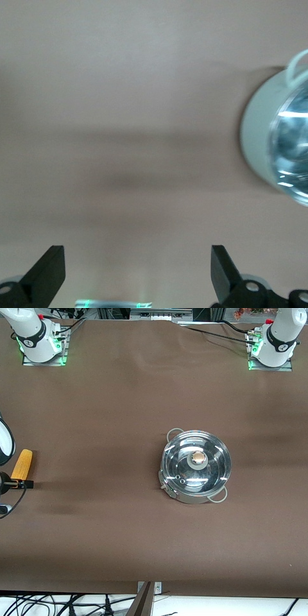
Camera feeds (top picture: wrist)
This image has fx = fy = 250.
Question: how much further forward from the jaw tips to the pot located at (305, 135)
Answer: 320 millimeters.

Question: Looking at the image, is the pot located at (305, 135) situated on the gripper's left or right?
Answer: Right.

